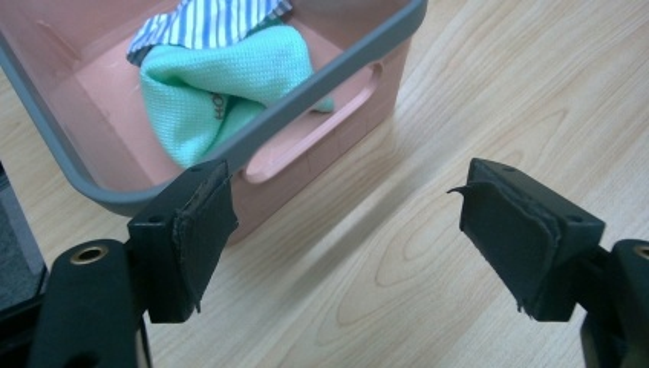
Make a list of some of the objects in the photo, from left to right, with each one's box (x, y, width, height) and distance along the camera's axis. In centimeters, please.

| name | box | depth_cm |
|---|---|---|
| blue striped cloth | [127, 0, 165, 66] | 22.9 |
| turquoise cloth | [141, 25, 171, 142] | 20.5 |

